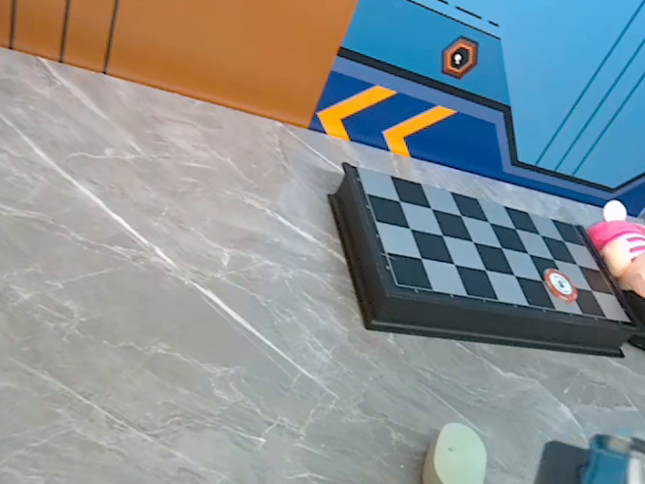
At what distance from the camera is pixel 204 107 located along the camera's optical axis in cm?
64.9

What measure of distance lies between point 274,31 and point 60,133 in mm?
224

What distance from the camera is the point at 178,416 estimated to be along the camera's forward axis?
40.1cm

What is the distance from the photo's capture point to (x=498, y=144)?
81.1 centimetres

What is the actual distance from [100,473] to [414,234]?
319 mm

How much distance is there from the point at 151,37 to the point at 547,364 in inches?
18.25

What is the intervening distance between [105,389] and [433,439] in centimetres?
22.5

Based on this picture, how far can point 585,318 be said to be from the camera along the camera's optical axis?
592 millimetres

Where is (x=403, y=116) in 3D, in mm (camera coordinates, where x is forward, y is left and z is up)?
(755, -99, 132)

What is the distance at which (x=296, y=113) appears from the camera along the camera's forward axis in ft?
2.37

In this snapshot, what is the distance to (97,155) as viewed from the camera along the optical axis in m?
0.54

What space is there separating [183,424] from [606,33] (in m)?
0.64

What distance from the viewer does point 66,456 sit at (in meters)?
0.36

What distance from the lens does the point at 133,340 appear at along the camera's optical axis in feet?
1.41

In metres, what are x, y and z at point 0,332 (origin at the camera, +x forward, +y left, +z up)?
(0.401, 0.182, -0.053)

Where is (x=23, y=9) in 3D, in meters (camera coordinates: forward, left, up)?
(0.607, 0.240, 0.174)

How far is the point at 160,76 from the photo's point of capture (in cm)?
66.6
